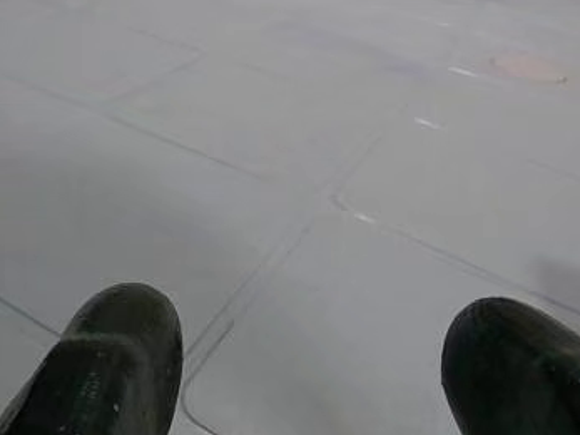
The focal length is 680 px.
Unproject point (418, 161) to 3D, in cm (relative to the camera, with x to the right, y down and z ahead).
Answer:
(5.5, -2.3, 29.2)

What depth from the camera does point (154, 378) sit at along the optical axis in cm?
8.6

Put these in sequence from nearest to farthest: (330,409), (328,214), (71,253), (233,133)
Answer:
(330,409), (71,253), (328,214), (233,133)

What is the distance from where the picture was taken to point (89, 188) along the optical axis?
0.757ft

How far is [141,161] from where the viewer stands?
254 mm

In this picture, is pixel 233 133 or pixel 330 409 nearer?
pixel 330 409

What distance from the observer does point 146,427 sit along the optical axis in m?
0.081

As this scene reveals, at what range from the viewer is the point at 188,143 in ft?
0.899

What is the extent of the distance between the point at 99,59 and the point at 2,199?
6.10 inches

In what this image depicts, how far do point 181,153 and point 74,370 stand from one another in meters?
0.200

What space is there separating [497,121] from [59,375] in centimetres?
32.0

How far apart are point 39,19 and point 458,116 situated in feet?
0.818

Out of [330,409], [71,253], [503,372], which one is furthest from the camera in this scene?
[71,253]

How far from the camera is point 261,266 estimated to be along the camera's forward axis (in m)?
0.204

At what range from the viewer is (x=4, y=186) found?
8.79 inches

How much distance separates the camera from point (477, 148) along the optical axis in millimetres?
316

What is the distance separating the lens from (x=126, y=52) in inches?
14.49

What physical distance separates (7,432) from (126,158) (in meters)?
0.201

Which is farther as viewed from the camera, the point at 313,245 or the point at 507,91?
the point at 507,91

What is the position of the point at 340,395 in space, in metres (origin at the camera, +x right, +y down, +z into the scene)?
(0.012, 0.043, 0.160)

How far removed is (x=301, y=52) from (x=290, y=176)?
0.176m

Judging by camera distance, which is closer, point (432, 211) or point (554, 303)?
point (554, 303)

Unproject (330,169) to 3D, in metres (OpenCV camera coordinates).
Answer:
(0.016, -0.019, 0.270)
